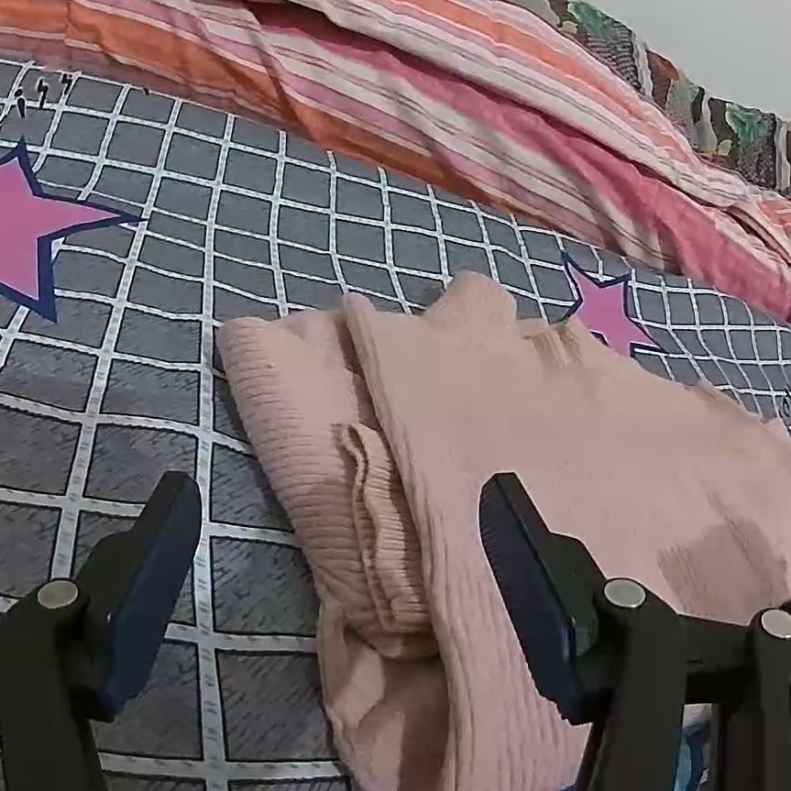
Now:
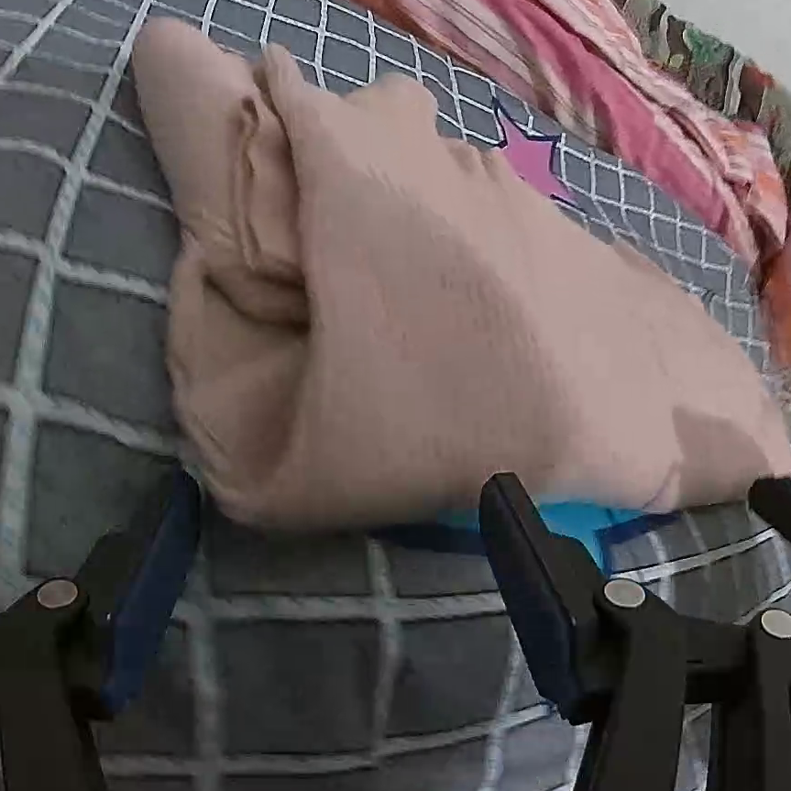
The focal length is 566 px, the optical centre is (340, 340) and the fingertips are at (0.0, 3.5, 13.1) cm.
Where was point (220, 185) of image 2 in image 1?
[342, 529]
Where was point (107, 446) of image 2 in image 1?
[288, 789]
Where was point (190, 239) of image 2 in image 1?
[325, 593]
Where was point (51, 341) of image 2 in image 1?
[225, 715]
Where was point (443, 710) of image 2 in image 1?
out of view
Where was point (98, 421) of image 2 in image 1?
[277, 771]
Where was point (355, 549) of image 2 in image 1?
out of view
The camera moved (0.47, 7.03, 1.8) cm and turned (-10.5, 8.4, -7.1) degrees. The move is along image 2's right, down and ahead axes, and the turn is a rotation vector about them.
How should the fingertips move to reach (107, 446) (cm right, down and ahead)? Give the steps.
Same point in image 1: (288, 789)
Lens distortion: too large to triangulate
Depth by eye ≈ 11.1 cm
Right of the camera ≈ -4.9 cm
Down from the camera ≈ 2.2 cm
From the fingertips = (right, down, depth) − fingertips = (-4.9, 2.2, 11.1) − (0.0, 3.5, 13.1) = (-4.9, -1.3, -2.0) cm
Would the fingertips close on that exact spot? maybe
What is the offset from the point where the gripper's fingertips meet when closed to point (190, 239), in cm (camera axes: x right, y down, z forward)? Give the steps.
Same point in image 1: (325, 593)
Lens distortion: too large to triangulate
Depth by eye ≈ 14.8 cm
Right of the camera ≈ -4.1 cm
Down from the camera ≈ -2.7 cm
From the fingertips = (right, down, depth) − fingertips = (-4.1, -2.7, 14.8) − (0.0, 3.5, 13.1) = (-4.1, -6.2, 1.7) cm
Would the fingertips close on that exact spot? no
